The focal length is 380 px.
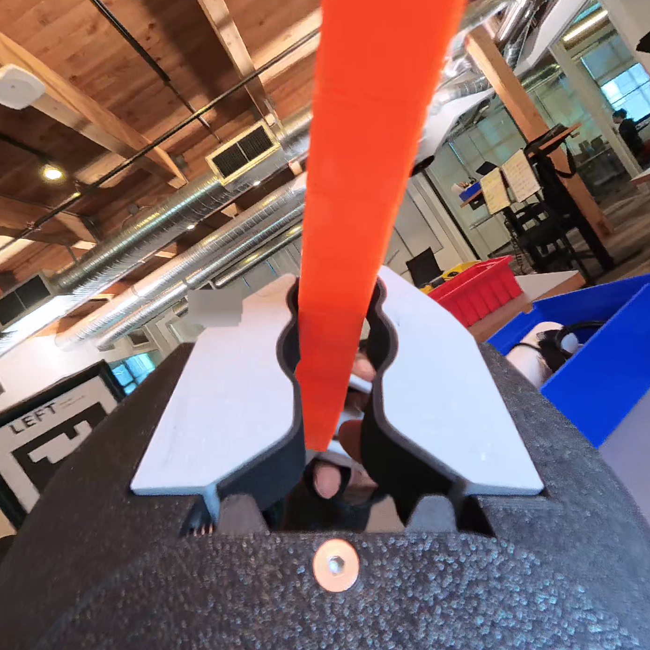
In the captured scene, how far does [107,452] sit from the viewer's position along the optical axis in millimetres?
71

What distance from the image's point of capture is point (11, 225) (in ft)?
10.680

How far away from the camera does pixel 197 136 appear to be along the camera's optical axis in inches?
162.77

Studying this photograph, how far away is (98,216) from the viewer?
4427mm

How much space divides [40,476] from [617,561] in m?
0.863

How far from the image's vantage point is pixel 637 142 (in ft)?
15.101

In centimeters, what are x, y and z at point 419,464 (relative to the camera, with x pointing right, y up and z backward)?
(1.7, -2.4, -6.8)

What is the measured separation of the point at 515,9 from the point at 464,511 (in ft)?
16.409

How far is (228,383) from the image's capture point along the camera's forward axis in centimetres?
8.4

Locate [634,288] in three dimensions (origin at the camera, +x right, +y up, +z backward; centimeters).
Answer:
(42.2, 5.4, -49.8)

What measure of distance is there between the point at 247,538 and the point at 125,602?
0.015 m

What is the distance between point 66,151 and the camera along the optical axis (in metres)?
3.307

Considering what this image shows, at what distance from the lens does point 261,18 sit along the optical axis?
308.6 cm

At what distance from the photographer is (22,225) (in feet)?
11.099

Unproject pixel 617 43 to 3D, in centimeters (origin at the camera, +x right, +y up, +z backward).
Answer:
(379.6, 368.0, -450.6)

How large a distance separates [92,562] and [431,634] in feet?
0.153
